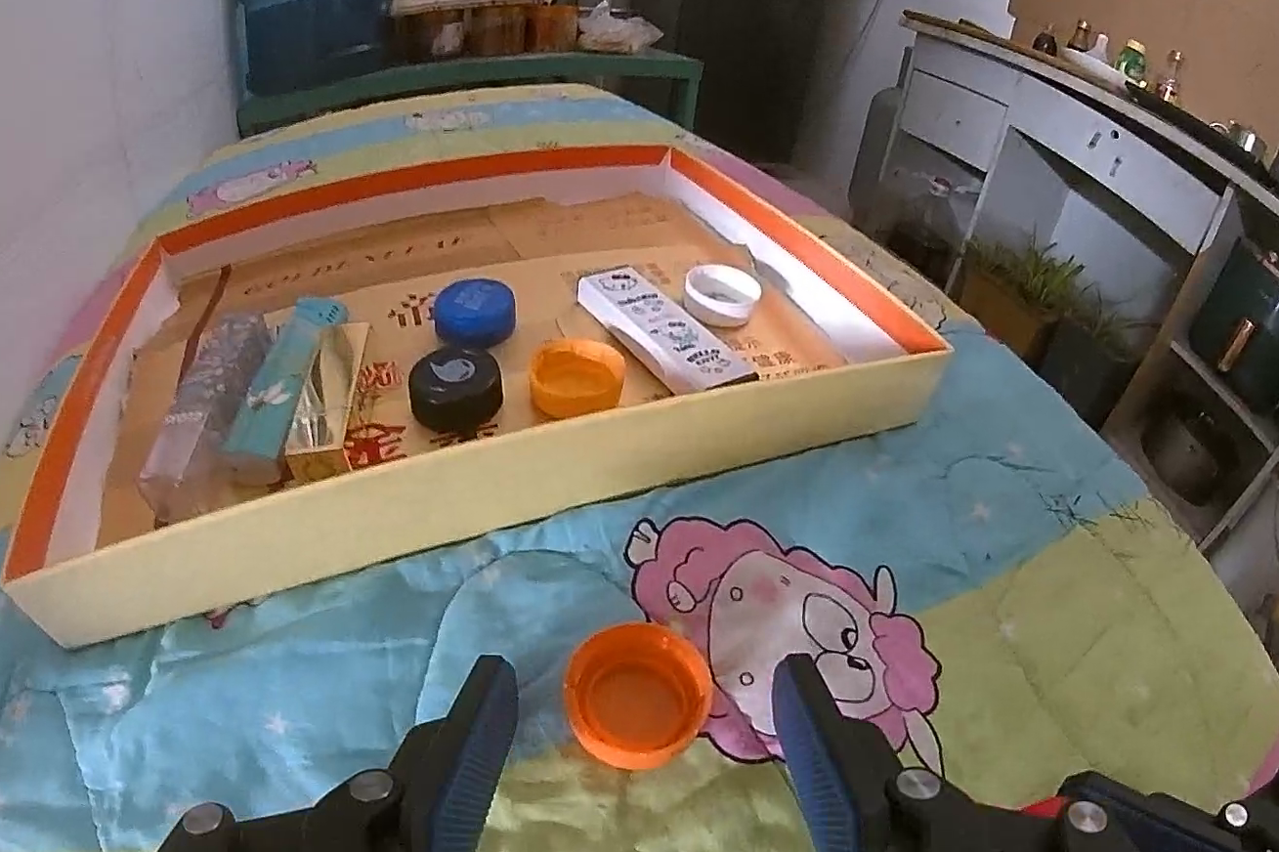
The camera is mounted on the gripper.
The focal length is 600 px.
> The orange cap at (636, 683) width? A rough figure will do. Answer in a sentence.
To grasp the orange cap at (636, 683), the gripper must open about 30 millimetres.
> If you stretched a string from the cartoon-printed quilt at (989, 590) straight to the black cap at (457, 388), how long would it be? A rough figure will do. Answer in a sentence.
The actual distance between the cartoon-printed quilt at (989, 590) and the black cap at (457, 388) is close to 170 millimetres.
